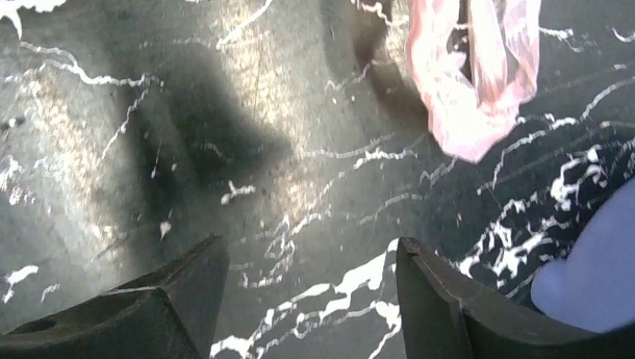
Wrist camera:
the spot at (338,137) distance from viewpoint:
21 centimetres
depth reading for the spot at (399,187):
23 centimetres
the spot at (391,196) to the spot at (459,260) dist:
7 centimetres
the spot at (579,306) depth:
25 centimetres
